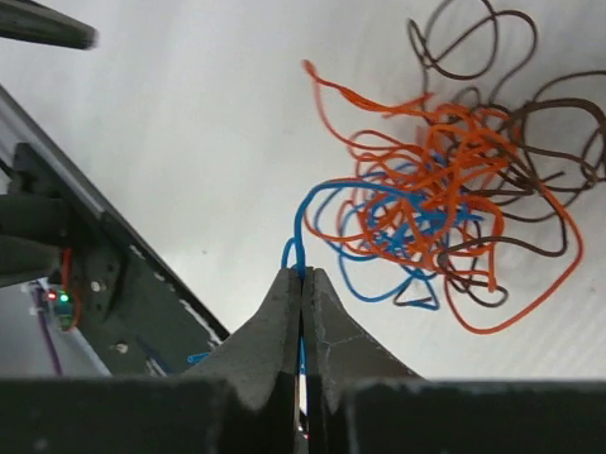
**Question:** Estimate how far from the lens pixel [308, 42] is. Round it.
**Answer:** About 30 centimeters.

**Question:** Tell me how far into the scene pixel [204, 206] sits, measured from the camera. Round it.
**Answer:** The depth is 37 centimeters.

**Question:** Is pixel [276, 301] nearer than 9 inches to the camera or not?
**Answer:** yep

